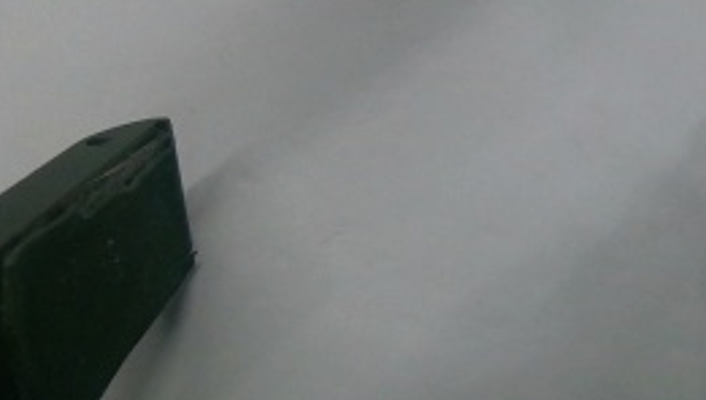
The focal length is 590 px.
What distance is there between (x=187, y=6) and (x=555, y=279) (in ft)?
0.284

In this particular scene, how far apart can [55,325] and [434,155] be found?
0.061m

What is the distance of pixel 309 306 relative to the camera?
9.6cm

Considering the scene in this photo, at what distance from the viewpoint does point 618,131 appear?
3.92 inches

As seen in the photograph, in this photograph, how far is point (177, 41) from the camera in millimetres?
116

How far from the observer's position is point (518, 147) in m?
0.101

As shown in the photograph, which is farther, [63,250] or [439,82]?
[439,82]

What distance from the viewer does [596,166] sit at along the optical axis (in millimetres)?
98

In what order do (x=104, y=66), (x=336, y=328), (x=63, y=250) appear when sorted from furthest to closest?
(x=104, y=66)
(x=336, y=328)
(x=63, y=250)

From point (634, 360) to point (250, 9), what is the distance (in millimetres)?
94

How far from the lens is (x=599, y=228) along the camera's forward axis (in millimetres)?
95

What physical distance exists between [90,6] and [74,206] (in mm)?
69

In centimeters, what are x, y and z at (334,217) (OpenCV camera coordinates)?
(-0.3, 0.3, 10.1)

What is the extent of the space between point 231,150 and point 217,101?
0.010m

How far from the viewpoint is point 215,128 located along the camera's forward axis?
109 millimetres

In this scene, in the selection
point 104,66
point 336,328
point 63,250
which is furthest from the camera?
point 104,66

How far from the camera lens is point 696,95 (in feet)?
0.328

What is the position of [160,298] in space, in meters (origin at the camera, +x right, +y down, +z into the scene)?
(-0.026, 0.013, 0.087)

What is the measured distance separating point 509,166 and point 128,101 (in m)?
0.070

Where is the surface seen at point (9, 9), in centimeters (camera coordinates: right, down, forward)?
(-6.7, -3.8, 12.2)

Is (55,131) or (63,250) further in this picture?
(55,131)

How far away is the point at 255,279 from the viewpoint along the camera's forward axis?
0.324 feet
